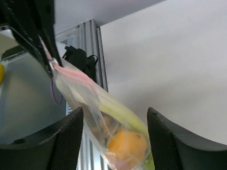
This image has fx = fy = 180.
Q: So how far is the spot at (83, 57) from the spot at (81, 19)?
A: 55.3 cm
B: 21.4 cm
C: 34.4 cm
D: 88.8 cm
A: C
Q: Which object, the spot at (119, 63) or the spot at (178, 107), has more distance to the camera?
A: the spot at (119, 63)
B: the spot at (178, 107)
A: A
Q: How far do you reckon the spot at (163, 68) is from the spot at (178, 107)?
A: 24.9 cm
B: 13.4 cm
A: B
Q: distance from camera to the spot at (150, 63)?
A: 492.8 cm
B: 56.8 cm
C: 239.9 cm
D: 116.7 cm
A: B
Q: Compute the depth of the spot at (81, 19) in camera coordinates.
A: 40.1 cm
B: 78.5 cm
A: B
